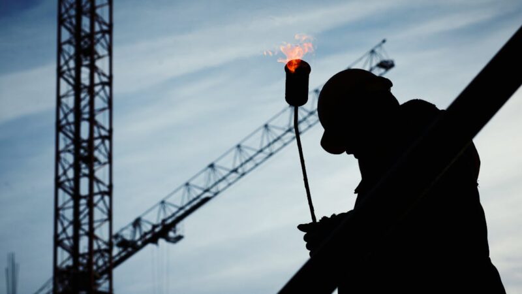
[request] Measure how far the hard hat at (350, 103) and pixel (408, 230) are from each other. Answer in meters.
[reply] 0.58 m
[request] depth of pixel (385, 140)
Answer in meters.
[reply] 2.71 m
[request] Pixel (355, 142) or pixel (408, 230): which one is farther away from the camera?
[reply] pixel (355, 142)
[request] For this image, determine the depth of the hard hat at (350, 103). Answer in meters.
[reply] 2.79 m
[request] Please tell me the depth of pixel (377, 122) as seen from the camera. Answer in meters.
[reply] 2.71 m
